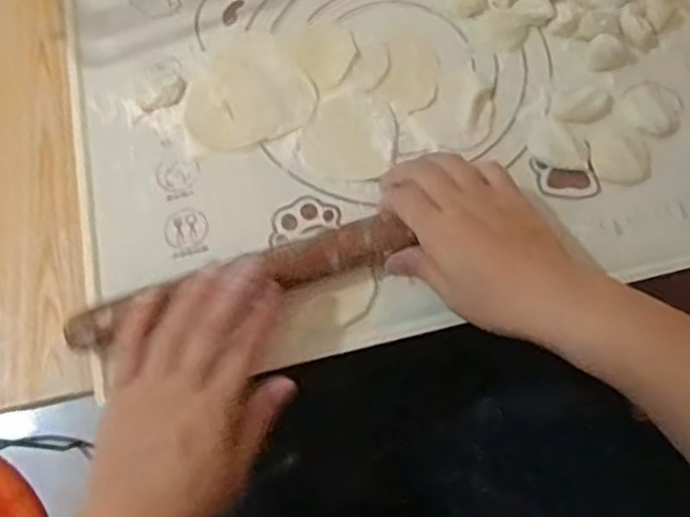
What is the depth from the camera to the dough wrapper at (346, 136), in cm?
51.3
